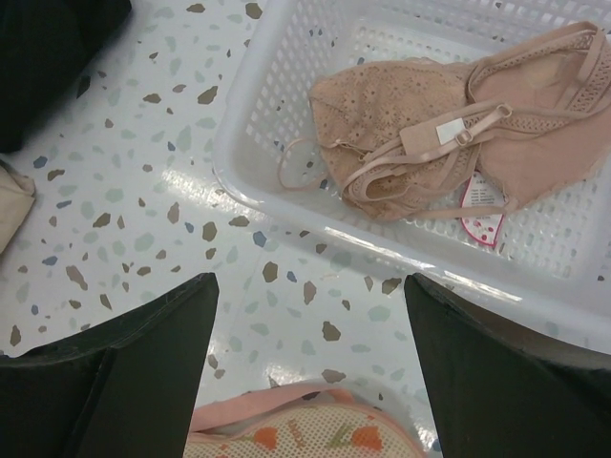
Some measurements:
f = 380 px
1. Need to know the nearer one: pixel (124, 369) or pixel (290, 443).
pixel (124, 369)
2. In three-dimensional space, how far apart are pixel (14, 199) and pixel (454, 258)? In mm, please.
429
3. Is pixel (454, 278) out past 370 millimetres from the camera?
No.
